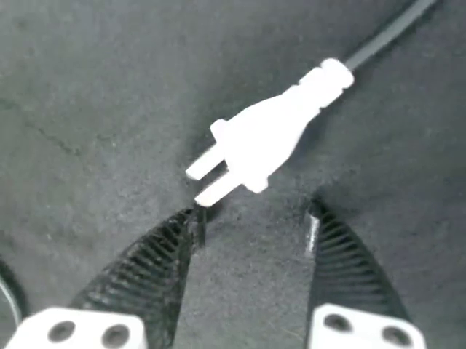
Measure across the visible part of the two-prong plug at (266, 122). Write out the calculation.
True size: about 5.2 cm
Edge pixels: (199, 204), (308, 72)
Size in pixels = sqrt((308 - 199)^2 + (204 - 72)^2) = 171 px
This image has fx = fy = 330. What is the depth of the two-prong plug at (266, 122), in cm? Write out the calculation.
Depth = focal length * true size / size in pixels = 330 * 5.2 / 171 = 10.0 cm
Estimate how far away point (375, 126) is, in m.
0.103
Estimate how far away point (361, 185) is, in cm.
11.4
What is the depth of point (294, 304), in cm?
14.6
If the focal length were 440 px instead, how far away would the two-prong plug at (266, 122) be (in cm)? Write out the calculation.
Depth = focal length * true size / size in pixels = 440 * 5.2 / 171 = 13.4 cm
